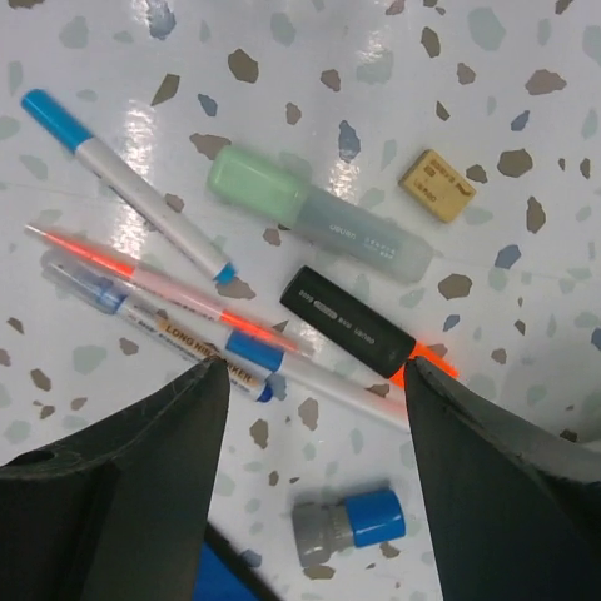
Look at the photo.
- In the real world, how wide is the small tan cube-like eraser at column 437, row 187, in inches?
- 0.9 inches.
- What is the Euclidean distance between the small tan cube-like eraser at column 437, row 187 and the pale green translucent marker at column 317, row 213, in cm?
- 6.1 centimeters.
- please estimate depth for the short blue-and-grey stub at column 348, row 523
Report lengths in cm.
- 28.1 centimeters.
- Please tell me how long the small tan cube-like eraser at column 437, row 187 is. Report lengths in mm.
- 33 millimeters.
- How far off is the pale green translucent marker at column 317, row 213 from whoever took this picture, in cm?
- 23.5 centimeters.
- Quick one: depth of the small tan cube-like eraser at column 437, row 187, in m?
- 0.242 meters.
